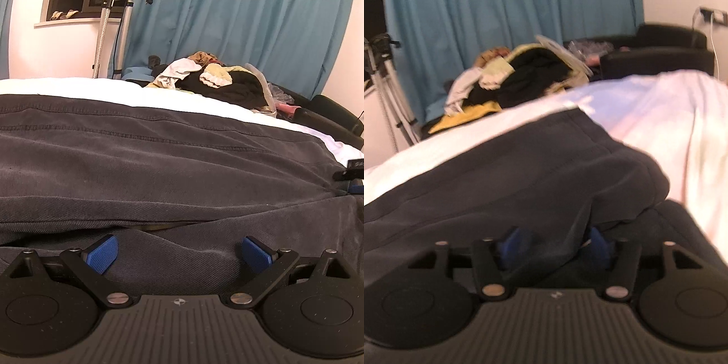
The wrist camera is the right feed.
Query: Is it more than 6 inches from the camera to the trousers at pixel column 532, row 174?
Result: Yep
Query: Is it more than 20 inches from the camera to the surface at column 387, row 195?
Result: Nope
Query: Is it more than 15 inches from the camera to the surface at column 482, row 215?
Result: Nope
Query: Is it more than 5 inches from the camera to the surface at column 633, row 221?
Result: Yep
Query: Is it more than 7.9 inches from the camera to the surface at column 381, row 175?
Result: Yep
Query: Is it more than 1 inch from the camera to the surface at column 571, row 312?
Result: Yep
